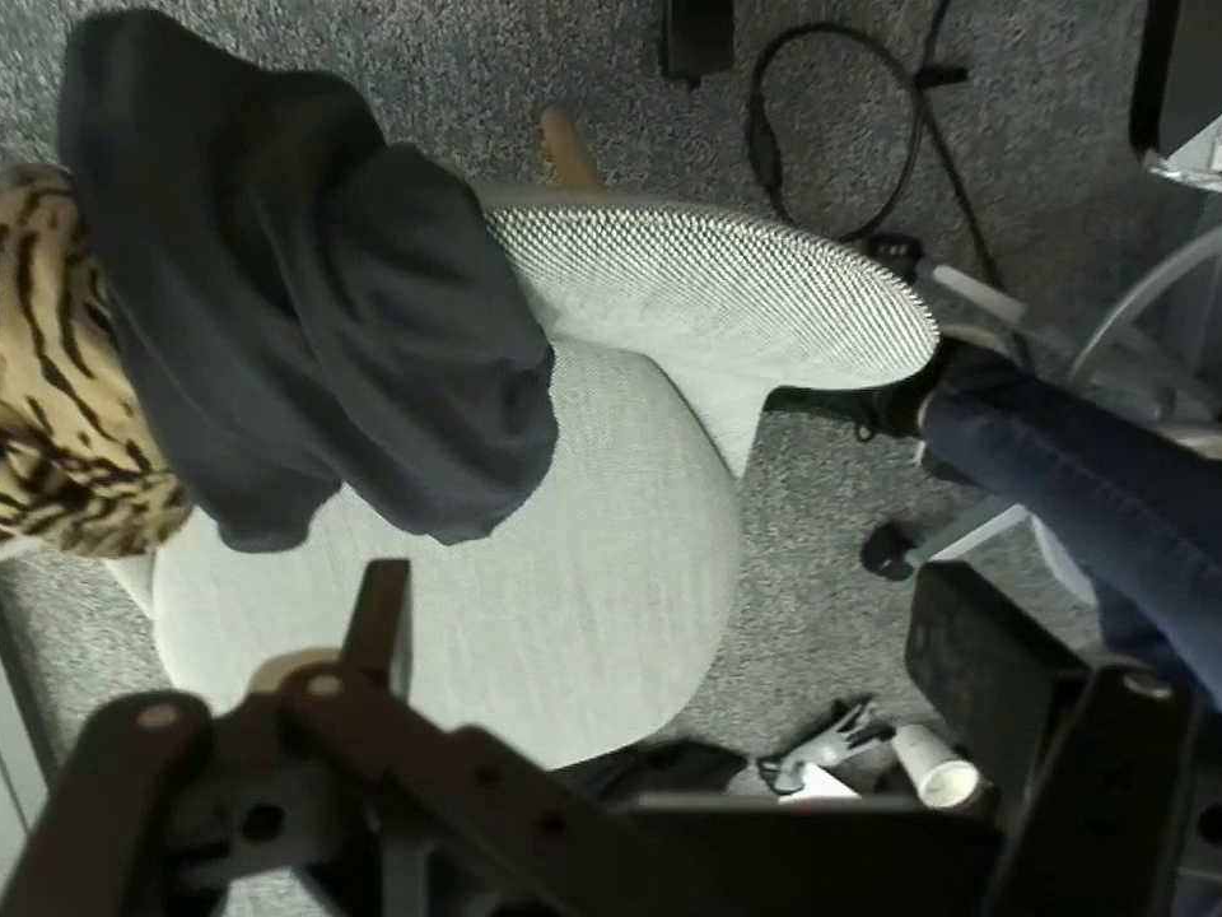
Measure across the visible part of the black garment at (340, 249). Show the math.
True size ≈ 10.5 cm
Endpoints: (121, 357), (468, 187)
Apparent size = √((468 - 121)² + (357 - 187)²) = 386 px
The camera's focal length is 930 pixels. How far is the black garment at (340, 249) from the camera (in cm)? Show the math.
Depth = focal length · true size / apparent size = 930 · 10.5 / 386 = 25.3 cm
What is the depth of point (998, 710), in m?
0.13
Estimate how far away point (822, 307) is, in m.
0.33
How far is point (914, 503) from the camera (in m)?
1.28
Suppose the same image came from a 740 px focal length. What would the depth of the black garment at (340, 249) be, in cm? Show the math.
Depth = focal length · true size / apparent size = 740 · 10.5 / 386 = 20.1 cm
